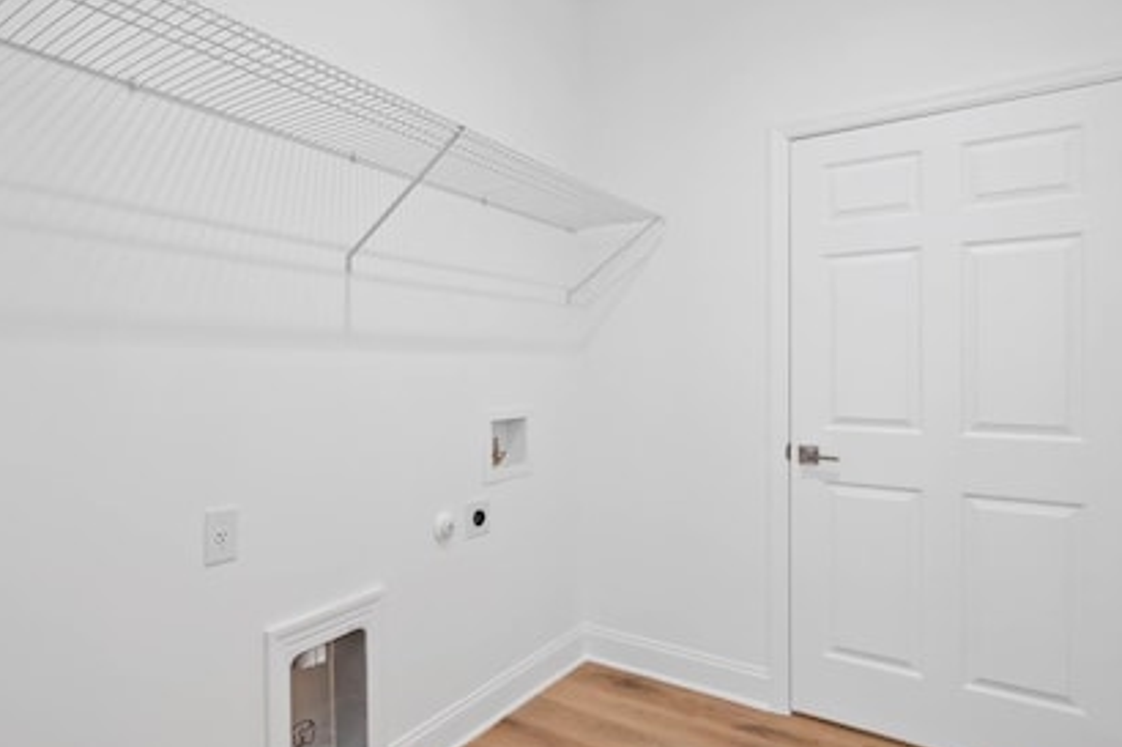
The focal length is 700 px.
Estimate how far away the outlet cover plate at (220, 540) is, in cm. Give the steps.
Opposite edges: (220, 508), (220, 565)
Physical span ≈ 12.5 cm
Apparent span = 565 - 508 = 57 px
Distance = focal length × physical span / apparent span = 700 × 12.5 / 57 = 153.5 cm
